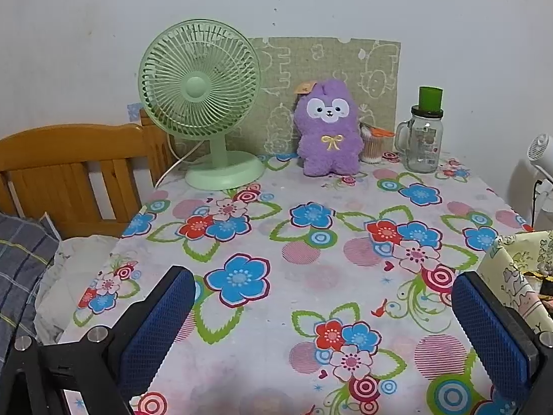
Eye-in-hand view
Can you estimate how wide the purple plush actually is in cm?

12.5 centimeters

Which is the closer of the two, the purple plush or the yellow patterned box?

the yellow patterned box

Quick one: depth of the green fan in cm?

44.6 centimeters

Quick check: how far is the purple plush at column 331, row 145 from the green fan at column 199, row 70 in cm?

29.8 centimeters

